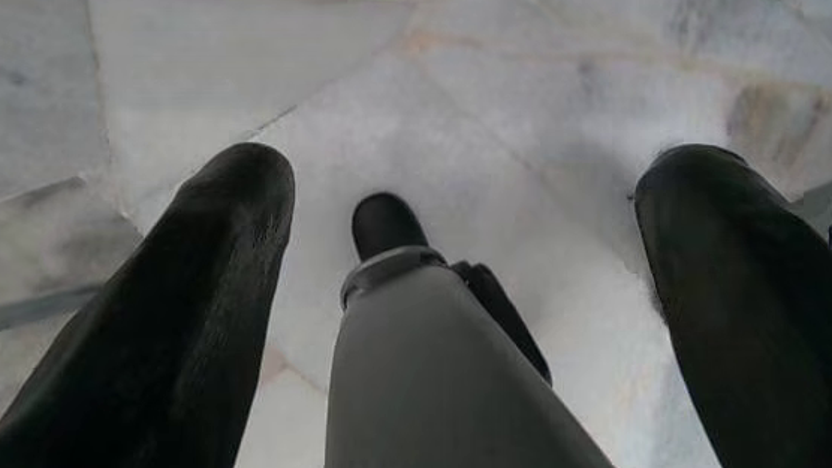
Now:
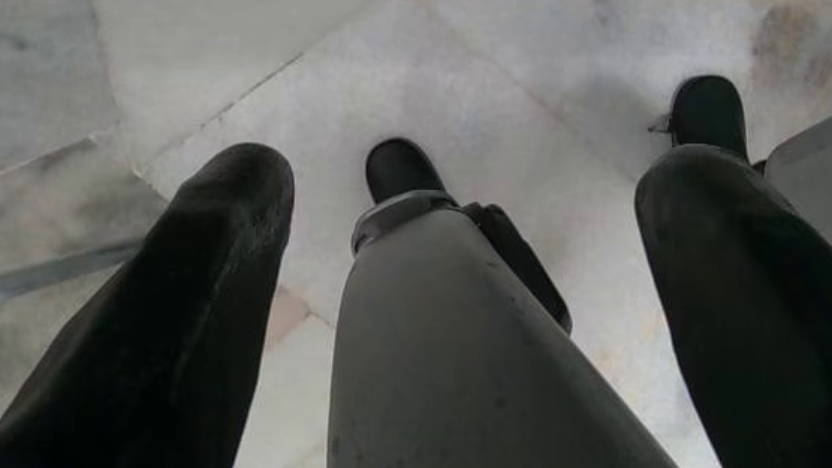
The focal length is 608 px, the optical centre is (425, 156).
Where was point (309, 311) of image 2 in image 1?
[285, 364]
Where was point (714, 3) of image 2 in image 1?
[691, 80]
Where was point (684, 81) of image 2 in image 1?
[662, 151]
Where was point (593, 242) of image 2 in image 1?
[571, 306]
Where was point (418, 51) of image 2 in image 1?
[409, 110]
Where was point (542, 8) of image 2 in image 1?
[530, 75]
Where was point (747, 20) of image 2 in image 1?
[722, 98]
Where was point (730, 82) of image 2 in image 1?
hidden
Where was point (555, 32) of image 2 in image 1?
[541, 99]
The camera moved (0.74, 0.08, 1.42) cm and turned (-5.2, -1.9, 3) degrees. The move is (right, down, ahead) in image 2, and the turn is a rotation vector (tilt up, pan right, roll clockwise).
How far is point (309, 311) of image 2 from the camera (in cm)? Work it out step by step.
Match in image 1: (285, 364)
Lens distortion: small
Without the rotation = (285, 364) rotated by (5.2, 1.9, -3) degrees = (319, 309)
Disparity in x = 319 - 309 = 10 px
Pixels from centre = 319 - 425 = -106 px
Depth = (focal length * move right - pixels from centre * move ahead) / disparity = (608 * 0.74 - (-106) * 1.42) / 10 = (449.92 - (-150.52)) / 10 = 600.44 / 10 = 60.0 cm
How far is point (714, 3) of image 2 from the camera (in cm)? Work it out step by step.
Match in image 1: (691, 80)
Lens distortion: small
Without the rotation = (691, 80) rotated by (5.2, 1.9, -3) degrees = (714, 7)
Disparity in y = 7 - 3 = 4 px, too small to triangulate
Depth ~ 58.7 cm
